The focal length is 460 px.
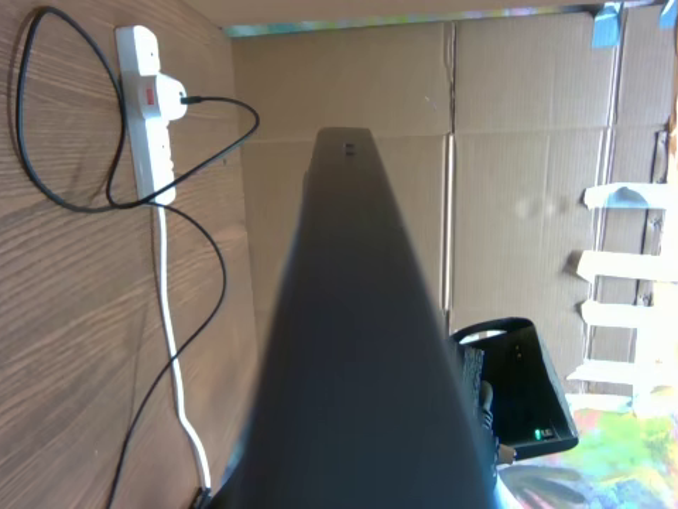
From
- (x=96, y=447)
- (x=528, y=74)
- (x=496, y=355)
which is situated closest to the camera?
(x=496, y=355)

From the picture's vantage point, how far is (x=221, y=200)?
86.5cm

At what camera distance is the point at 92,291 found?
454 mm

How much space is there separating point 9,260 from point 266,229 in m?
0.702

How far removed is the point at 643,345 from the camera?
104.1 cm

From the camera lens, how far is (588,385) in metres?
1.074

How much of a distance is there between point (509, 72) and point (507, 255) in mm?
371

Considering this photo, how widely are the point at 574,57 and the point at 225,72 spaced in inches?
26.79

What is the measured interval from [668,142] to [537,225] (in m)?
0.284

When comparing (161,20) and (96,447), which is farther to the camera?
(161,20)

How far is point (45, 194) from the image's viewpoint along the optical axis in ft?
1.278

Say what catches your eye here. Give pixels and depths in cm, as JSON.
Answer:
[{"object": "red switch", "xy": [149, 96], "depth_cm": 51.0}]

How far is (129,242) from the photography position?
20.77 inches

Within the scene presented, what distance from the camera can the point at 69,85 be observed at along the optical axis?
16.83 inches

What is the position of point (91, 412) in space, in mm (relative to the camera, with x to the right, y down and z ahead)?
(-250, 159, 447)

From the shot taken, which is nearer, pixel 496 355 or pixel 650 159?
pixel 496 355

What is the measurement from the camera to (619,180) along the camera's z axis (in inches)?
37.52

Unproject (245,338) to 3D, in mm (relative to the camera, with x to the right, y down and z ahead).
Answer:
(-205, 183, 992)
